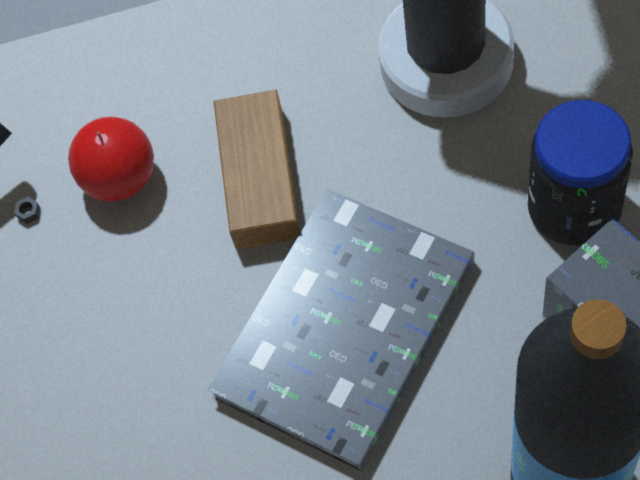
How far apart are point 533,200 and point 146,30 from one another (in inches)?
16.18

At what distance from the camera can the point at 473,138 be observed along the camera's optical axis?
1171mm

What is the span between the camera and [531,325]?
1.088 meters

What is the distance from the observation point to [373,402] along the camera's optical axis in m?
1.054

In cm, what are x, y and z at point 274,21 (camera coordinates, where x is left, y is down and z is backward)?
(4.2, -20.3, -124.9)

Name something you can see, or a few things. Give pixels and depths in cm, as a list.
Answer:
- nut (24,205): 118.5 cm
- bottle (578,397): 78.5 cm

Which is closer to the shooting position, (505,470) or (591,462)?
(591,462)

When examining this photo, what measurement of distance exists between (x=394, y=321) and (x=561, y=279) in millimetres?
143

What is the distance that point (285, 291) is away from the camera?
110.5cm

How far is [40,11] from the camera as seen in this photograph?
2236mm

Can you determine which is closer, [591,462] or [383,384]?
[591,462]

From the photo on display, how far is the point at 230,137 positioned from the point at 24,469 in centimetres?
32.6

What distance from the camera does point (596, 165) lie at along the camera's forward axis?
1.019 metres

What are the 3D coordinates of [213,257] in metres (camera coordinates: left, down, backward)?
(0.091, 0.015, -1.147)

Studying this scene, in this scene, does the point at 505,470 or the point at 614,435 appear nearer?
the point at 614,435

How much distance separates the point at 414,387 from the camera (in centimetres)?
107.6

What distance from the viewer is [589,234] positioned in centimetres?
109.2

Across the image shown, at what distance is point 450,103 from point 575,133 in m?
0.155
